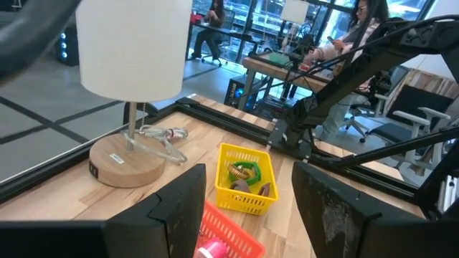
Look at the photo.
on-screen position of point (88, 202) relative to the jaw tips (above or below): below
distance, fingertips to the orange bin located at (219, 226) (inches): 10.5
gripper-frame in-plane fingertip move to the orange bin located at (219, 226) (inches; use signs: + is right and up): [-1.1, -7.7]
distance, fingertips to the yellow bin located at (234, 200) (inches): 12.6
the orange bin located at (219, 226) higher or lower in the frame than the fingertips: lower
